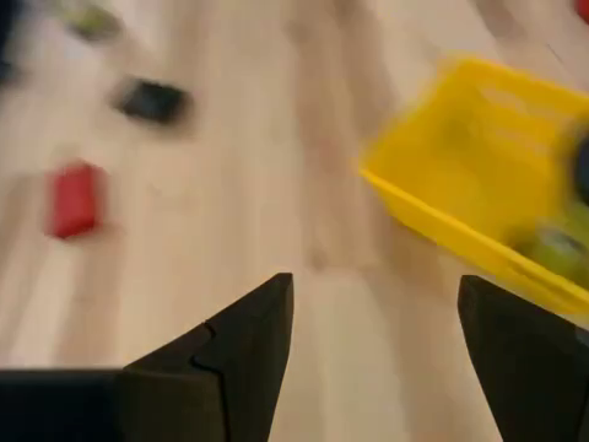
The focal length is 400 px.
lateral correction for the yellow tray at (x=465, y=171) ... right
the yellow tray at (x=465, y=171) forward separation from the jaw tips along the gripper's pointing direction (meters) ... 0.177
